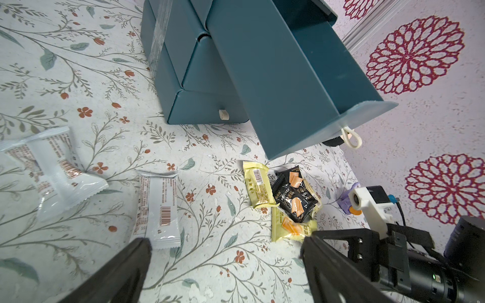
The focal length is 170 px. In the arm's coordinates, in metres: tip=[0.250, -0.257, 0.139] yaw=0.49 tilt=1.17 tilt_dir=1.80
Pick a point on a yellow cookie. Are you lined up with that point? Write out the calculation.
Yellow cookie: at (291, 227)
Going straight down, the gripper lands at: (168, 263)
Offset right in the image ≈ 0.184 m
Offset up in the image ≈ 0.052 m
Image right, in the arm's axes = (cos(yaw), sin(yaw)) = (cos(0.49), sin(0.49)) = (0.882, 0.471)
Image up, in the arm's axes = (-sin(yaw), cos(yaw)) = (-0.471, 0.882)
Move = offset right · image right + offset up · image up = 0.184 · (0.882, 0.471) + 0.052 · (-0.471, 0.882) = (0.138, 0.133) m
Target = tip + move = (0.250, -0.257) + (0.138, 0.133) = (0.388, -0.124) m
Length of the move = √(0.138² + 0.133²) = 0.192 m
Lined up (within 0.02 m)? 0.192 ≥ 0.02, so no
